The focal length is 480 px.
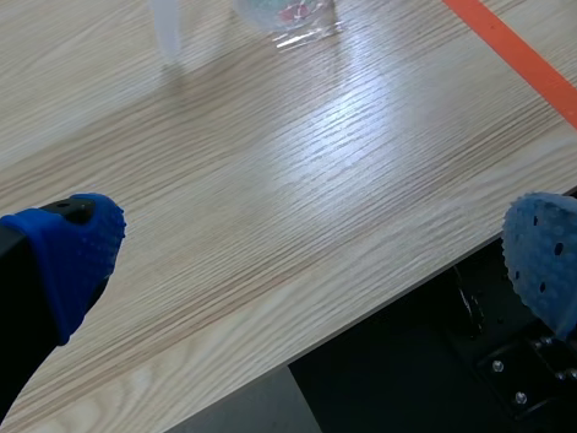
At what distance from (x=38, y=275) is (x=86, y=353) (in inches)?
7.96

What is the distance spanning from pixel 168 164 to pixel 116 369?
0.123 metres

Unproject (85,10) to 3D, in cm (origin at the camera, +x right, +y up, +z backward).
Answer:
(-15.8, 16.0, -36.1)

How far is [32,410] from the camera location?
25.4 cm

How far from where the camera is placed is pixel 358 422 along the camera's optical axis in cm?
44.3

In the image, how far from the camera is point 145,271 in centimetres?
27.5

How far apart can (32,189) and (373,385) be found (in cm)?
33.1

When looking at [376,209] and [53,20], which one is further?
[53,20]

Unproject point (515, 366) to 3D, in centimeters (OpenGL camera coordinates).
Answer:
(19.4, -12.8, -42.0)

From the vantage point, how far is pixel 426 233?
0.264m

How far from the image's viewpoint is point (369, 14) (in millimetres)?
326

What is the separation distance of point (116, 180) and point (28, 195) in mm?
60

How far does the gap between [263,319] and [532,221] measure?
17.7cm

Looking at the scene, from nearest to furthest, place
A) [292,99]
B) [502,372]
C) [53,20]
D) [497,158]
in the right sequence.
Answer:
[497,158] < [292,99] < [53,20] < [502,372]

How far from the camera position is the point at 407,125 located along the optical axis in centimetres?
29.0

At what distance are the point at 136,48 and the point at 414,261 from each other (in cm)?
24.2

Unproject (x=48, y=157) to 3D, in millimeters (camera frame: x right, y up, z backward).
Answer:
(-159, 39, -313)

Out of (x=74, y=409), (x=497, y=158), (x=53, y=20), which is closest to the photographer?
(x=74, y=409)

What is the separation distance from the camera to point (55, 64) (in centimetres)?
34.3

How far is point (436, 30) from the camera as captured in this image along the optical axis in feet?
1.030

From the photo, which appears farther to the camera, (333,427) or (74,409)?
(333,427)

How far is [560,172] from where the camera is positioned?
0.881 feet
